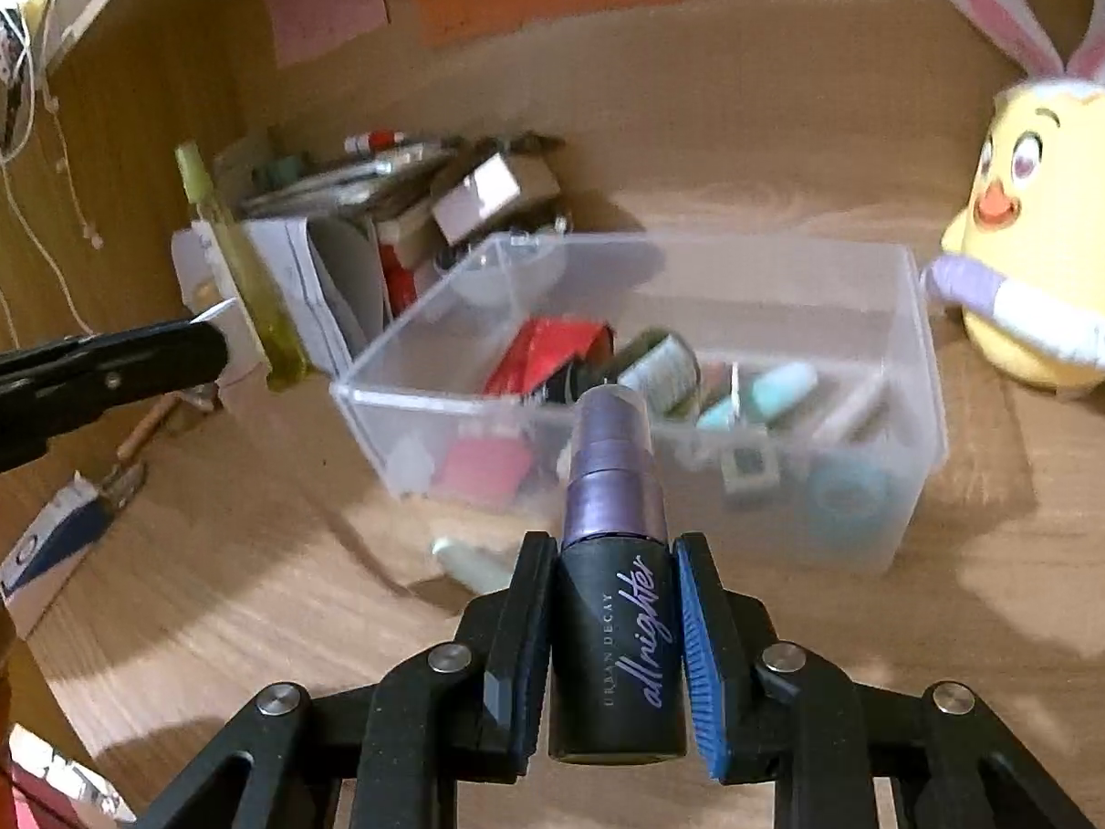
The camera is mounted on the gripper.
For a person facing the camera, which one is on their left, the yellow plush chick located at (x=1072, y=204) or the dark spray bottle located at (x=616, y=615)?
The yellow plush chick

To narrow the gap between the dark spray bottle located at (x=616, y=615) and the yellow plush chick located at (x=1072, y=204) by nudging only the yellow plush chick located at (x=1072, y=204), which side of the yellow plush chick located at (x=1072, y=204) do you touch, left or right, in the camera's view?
Right

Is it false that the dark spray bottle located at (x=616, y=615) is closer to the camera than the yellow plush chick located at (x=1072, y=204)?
No

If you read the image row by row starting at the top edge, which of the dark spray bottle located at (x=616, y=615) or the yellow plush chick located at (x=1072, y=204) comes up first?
The yellow plush chick

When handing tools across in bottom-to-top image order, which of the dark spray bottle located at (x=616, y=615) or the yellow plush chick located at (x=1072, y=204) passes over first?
The dark spray bottle

